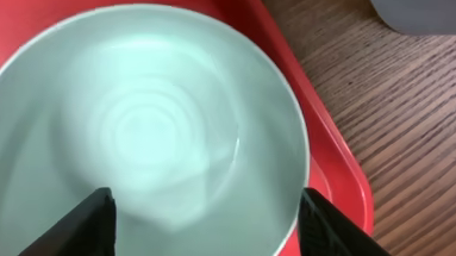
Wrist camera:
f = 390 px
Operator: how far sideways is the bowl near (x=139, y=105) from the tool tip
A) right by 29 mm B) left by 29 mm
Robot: B)
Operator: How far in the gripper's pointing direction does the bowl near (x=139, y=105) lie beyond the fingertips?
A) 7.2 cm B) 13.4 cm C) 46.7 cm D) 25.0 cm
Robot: A)
